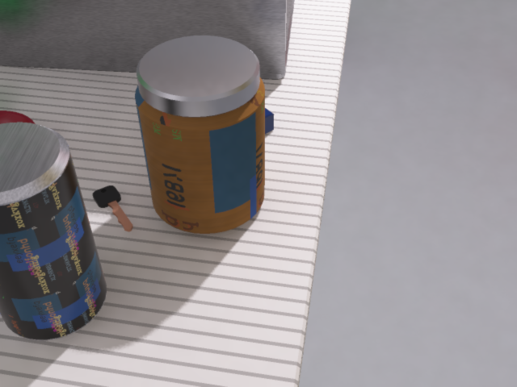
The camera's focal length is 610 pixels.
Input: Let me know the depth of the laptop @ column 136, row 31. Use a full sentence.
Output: The laptop @ column 136, row 31 appears at a camera distance of 0.56 m.
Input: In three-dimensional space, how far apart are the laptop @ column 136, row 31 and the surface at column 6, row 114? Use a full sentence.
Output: The surface at column 6, row 114 lies at a distance from the laptop @ column 136, row 31 of about 0.14 m.
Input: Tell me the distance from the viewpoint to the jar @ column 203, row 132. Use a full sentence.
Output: Seen from the camera, the jar @ column 203, row 132 lies at a depth of 0.37 m.
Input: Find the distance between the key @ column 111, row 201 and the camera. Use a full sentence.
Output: The range from the camera to the key @ column 111, row 201 is 0.46 m.
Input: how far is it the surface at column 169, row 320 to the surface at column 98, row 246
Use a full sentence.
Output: The segment joining the surface at column 169, row 320 and the surface at column 98, row 246 has a length of 0.08 m.
